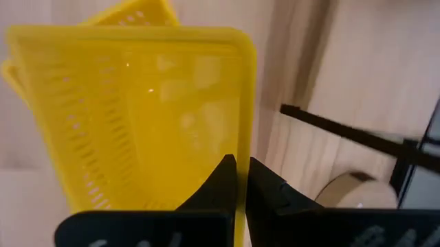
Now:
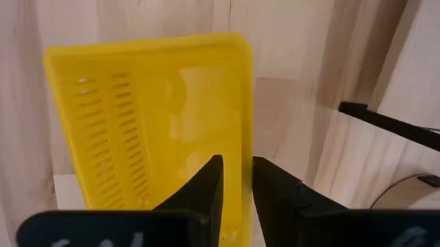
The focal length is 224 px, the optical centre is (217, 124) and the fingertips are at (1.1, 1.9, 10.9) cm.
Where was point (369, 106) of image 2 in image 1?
[301, 107]
